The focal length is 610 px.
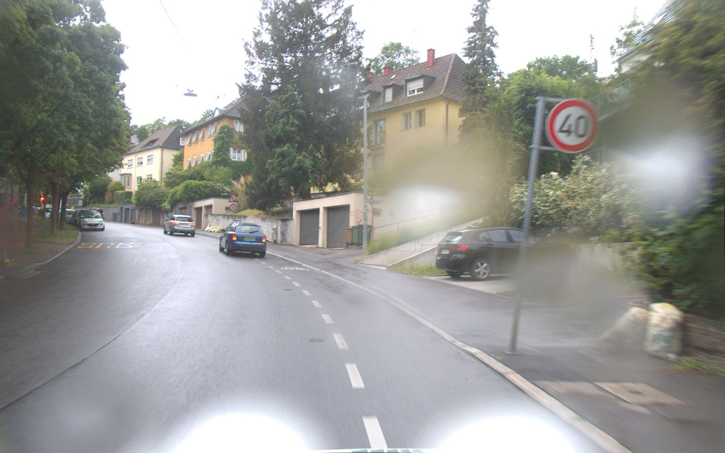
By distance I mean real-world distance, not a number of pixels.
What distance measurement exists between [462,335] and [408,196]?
109ft

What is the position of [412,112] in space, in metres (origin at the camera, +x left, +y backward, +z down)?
(-3.55, -48.58, -8.41)

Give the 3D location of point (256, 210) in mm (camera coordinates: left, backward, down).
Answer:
(9887, -54149, -1031)

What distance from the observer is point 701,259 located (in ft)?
22.4

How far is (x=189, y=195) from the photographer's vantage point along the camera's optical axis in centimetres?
6576

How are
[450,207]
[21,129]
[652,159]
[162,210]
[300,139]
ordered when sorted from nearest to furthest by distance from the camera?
[652,159] → [21,129] → [450,207] → [300,139] → [162,210]

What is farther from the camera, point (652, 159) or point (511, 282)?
point (511, 282)

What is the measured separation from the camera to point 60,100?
60.6 ft

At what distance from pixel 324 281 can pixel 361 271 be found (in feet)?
13.1

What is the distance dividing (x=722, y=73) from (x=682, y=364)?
3.05m

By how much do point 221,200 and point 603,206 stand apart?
48551 millimetres

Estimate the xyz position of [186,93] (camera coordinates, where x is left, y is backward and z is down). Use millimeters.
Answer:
(7373, -24672, -4990)

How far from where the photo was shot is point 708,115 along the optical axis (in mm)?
6687

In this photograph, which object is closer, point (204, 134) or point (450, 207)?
point (450, 207)

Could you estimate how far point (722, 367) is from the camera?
656 cm

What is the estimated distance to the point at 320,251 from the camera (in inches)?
1232

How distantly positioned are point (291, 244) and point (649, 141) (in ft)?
106

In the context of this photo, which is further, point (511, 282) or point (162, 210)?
point (162, 210)

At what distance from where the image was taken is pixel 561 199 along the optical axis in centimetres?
2036

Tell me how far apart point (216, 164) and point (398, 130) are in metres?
30.9

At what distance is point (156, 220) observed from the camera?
7747 cm

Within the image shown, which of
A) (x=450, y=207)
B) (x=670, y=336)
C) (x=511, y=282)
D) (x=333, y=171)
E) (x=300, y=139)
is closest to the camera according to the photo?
(x=670, y=336)

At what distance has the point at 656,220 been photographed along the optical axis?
792 centimetres
